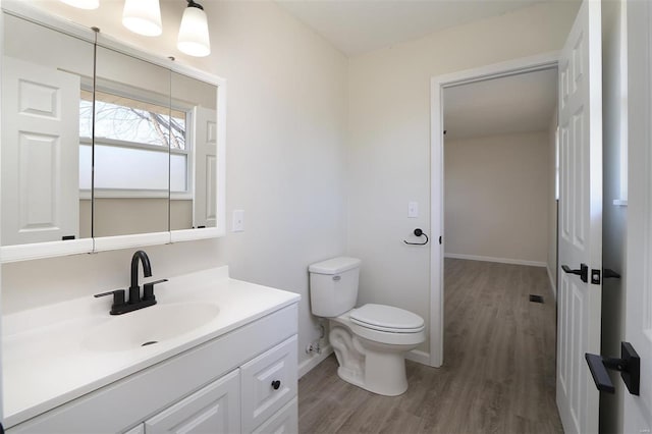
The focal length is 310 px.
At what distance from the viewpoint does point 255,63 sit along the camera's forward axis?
181 centimetres

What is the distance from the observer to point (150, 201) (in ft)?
4.20

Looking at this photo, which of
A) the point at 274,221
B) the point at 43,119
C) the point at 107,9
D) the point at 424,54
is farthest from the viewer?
the point at 424,54

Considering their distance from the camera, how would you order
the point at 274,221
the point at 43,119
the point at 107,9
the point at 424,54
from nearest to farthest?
1. the point at 43,119
2. the point at 107,9
3. the point at 274,221
4. the point at 424,54

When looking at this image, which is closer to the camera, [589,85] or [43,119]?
[43,119]

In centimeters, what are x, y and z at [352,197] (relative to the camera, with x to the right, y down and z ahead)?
(23, -17, 266)

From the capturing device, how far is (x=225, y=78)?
5.30ft

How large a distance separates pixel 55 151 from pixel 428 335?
7.76 feet

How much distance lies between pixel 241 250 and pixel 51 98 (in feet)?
3.32

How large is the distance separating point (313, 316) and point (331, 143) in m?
1.32

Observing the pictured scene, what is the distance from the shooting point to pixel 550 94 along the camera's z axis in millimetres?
3621

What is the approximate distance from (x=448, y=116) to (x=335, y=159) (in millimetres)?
2822

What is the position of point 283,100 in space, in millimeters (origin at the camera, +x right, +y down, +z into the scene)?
(-271, -747, 2018)

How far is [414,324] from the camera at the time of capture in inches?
75.8

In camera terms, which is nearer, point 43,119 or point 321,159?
point 43,119

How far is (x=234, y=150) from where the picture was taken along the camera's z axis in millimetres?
1690

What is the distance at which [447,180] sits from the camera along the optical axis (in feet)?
21.2

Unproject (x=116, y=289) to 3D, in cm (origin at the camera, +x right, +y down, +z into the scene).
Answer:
(-81, 28, 122)

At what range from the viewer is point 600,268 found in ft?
3.99

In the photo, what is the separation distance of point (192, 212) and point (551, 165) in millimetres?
5240

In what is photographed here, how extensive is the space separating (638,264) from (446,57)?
2086 mm

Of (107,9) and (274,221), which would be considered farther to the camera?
(274,221)

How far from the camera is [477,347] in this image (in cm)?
259
